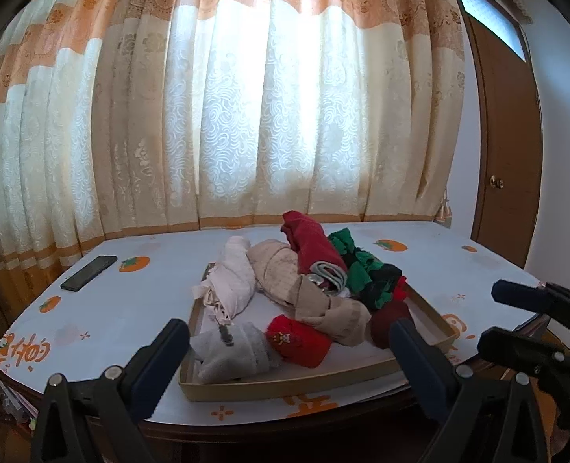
d(the point at x=154, y=419, the point at x=254, y=385) (m) ... 0.107
distance from camera to the point at x=406, y=156 (m) ... 0.661
the point at x=154, y=419 depth value (m) ... 0.145
measured depth of the point at x=336, y=121 (m) ... 0.612
the point at x=254, y=385 camera range (m) ... 0.174
depth separation the point at x=250, y=154 to the point at x=462, y=202 (m) ... 0.214
the point at x=421, y=329 depth from viewpoint (m) ... 0.259
